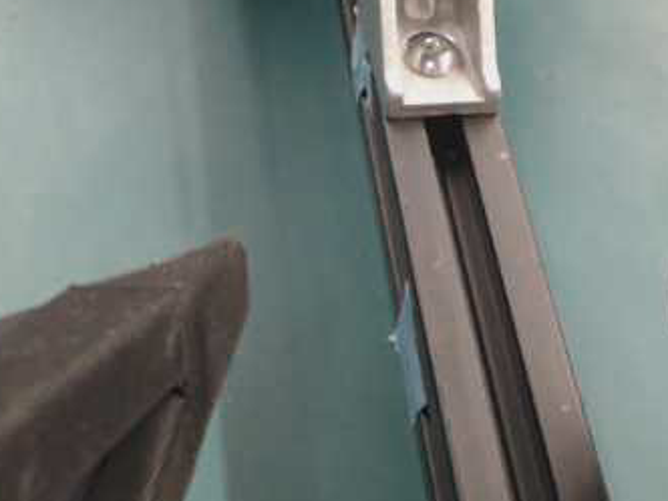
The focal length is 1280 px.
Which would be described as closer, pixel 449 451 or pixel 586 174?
pixel 449 451

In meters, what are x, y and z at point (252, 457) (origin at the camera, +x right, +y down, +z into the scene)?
(-0.013, 0.033, 0.204)

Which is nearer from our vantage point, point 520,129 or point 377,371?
point 377,371

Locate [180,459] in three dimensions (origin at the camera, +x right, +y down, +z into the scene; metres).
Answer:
(-0.017, 0.023, 0.144)

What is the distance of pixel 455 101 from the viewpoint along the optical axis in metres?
0.204

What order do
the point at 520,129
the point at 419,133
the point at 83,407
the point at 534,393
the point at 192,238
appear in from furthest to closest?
the point at 520,129, the point at 192,238, the point at 419,133, the point at 534,393, the point at 83,407

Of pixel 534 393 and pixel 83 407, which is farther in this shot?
pixel 534 393

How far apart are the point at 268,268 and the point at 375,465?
4.4 centimetres

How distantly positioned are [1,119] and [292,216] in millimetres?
60

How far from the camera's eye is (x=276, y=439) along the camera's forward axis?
0.676 feet

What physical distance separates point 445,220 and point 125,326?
7.8 cm

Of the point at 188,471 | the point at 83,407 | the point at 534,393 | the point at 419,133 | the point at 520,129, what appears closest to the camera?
the point at 83,407

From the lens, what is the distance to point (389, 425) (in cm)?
20.9

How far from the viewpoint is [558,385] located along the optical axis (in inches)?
6.72

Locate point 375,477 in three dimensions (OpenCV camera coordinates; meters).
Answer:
(0.007, 0.036, 0.202)

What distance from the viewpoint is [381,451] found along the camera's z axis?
0.205 metres

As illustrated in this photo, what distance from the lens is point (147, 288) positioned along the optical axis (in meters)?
0.138

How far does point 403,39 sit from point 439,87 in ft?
0.037

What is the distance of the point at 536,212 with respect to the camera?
0.242 metres

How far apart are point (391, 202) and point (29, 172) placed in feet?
0.253

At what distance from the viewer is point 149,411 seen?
14.1cm

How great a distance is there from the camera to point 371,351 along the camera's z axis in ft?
0.715

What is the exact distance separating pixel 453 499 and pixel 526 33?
0.142 meters
